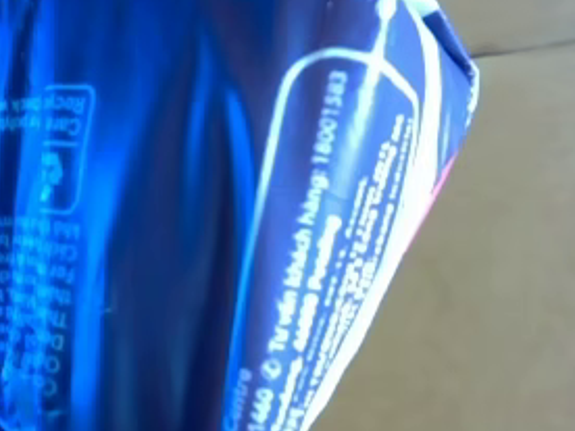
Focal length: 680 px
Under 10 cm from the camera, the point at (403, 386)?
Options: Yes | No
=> No
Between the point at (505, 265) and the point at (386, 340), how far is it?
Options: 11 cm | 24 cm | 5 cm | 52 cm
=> 5 cm
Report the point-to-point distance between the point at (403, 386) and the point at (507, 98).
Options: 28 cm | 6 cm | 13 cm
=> 13 cm
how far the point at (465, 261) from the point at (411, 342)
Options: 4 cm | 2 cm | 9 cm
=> 4 cm
